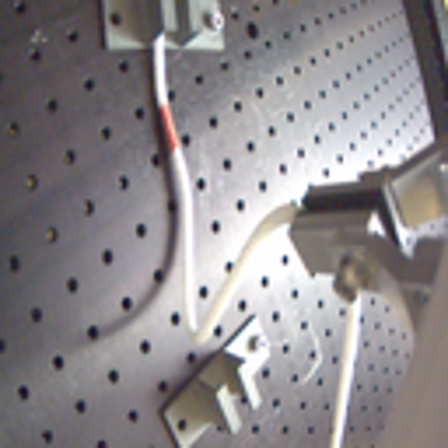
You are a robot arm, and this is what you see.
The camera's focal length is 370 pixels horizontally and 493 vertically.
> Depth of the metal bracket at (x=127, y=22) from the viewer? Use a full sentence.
The metal bracket at (x=127, y=22) appears at a camera distance of 21.3 cm.
